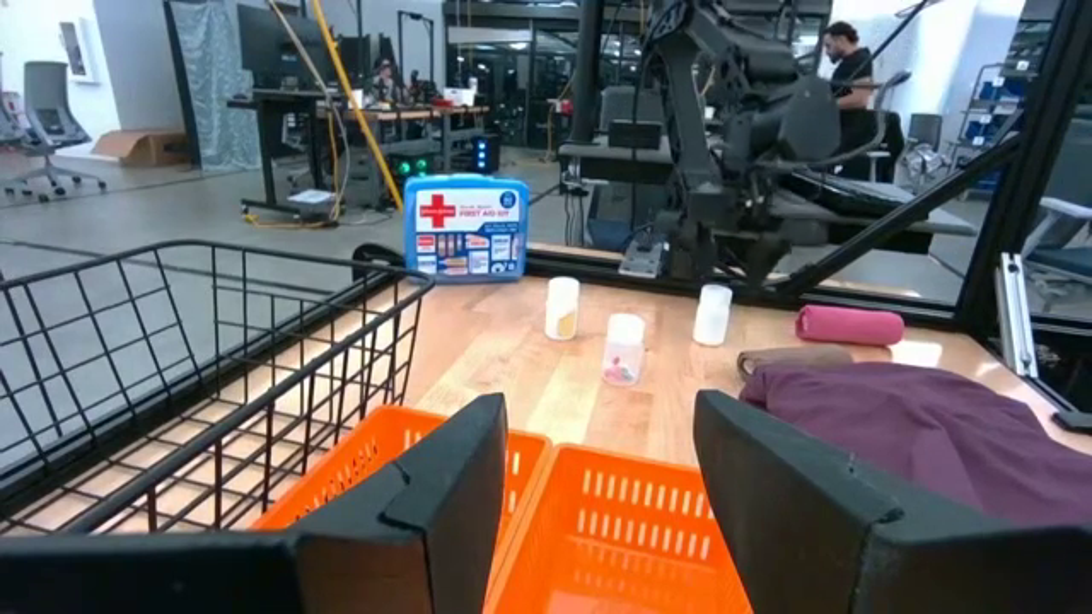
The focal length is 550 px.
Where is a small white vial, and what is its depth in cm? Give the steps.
Pixel: (714, 304)
Opposite edges: (707, 345), (717, 285)
Size in the image = sqrt((717 - 707)^2 + (345 - 285)^2) = 61 px
Actual size: about 6.7 cm
Distance from the camera = focal length * actual size / size in the image = 550 * 6.7 / 61 = 60.4 cm
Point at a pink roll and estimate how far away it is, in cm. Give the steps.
Pixel: (836, 324)
Opposite edges: (798, 321), (903, 330)
Size in the image = sqrt((903 - 798)^2 + (330 - 321)^2) = 105 px
Actual size: about 11.6 cm
Distance from the camera = focal length * actual size / size in the image = 550 * 11.6 / 105 = 60.8 cm
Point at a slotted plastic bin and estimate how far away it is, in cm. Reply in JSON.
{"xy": [616, 548], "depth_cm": 31.7}
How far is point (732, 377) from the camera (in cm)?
53.4
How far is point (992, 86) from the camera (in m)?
4.142
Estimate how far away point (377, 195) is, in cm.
476.5
